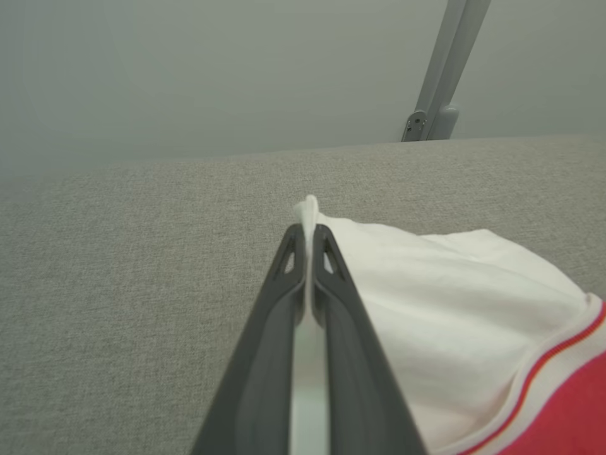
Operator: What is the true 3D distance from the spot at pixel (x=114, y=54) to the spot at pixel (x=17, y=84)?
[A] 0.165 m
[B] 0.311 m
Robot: [A]
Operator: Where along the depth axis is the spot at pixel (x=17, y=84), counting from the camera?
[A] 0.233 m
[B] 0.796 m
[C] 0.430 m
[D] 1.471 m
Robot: [C]
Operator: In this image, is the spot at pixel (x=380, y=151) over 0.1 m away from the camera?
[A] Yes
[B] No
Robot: [A]
